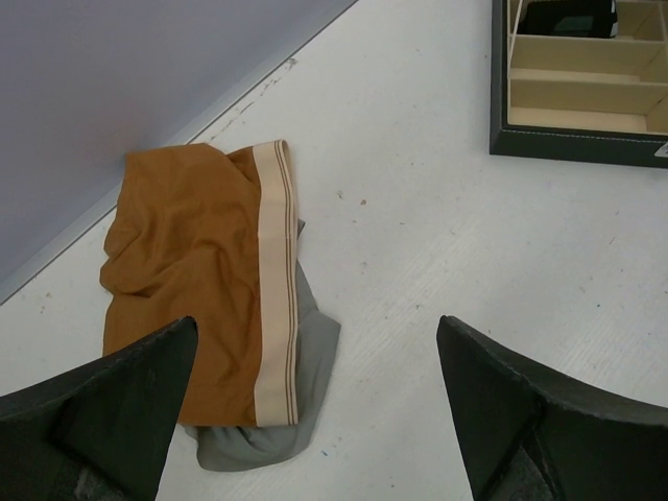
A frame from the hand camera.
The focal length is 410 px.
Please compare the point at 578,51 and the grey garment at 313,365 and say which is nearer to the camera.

the grey garment at 313,365

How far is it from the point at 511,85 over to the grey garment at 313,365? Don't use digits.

thirty-six centimetres

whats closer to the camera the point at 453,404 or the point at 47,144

the point at 453,404

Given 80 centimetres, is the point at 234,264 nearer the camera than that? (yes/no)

yes

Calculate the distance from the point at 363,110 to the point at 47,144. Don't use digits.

thirty-three centimetres

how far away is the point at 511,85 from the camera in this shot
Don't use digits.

forty-three centimetres

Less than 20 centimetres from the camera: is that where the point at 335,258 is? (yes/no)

no

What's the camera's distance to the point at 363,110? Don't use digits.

forty-eight centimetres

